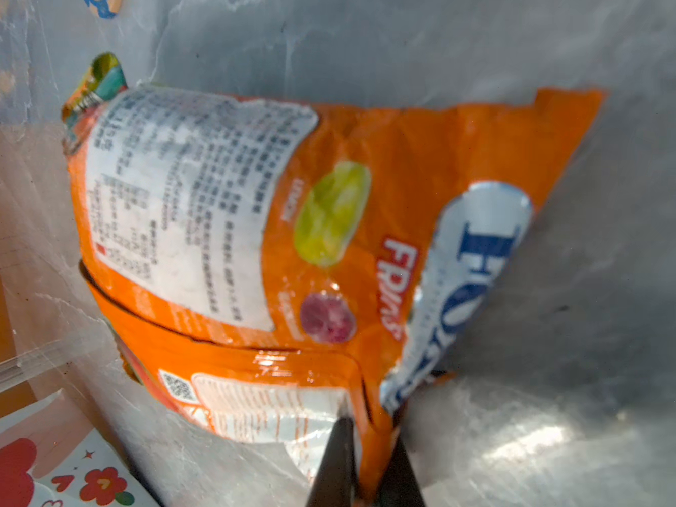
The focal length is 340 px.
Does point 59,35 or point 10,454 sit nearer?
point 59,35

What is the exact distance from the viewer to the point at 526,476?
3.56 inches

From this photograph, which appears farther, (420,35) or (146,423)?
(146,423)

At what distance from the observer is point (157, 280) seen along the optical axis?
0.084 metres

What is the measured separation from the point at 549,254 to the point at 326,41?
75mm

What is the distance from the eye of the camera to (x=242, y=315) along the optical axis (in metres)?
0.078

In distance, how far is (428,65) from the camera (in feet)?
0.246

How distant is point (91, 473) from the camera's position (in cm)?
35.5

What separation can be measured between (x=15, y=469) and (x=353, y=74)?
1.459 ft

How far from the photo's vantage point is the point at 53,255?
33.9 cm

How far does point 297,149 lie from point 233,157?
1.4 centimetres

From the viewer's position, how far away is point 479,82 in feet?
0.228

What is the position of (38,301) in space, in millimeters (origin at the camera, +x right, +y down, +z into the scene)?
(-364, 54, 450)

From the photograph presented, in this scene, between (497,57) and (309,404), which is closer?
(497,57)

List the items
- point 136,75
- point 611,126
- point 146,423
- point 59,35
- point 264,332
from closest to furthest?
point 611,126 → point 264,332 → point 136,75 → point 59,35 → point 146,423

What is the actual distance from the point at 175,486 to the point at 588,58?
0.381 metres

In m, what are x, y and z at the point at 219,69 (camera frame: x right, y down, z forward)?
(-0.041, -0.060, 0.120)

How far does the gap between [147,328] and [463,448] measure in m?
0.095

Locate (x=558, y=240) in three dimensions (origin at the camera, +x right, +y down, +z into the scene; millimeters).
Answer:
(47, -3, 69)

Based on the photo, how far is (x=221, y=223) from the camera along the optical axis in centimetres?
7.2

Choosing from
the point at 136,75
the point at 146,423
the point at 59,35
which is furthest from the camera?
the point at 146,423

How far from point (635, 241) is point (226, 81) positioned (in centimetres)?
12.4

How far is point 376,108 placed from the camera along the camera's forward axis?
87mm
